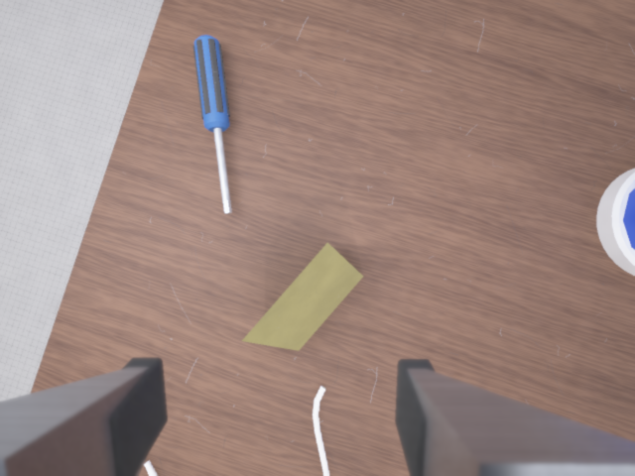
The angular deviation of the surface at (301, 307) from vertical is 24 degrees.
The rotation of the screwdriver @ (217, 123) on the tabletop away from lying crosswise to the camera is 82 degrees.
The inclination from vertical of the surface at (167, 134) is 90 degrees.
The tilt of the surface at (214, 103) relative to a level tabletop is 9 degrees.
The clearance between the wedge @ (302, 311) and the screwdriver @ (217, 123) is 7.5 cm.
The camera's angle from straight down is 4 degrees.
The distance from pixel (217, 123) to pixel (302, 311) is 15.8 cm.
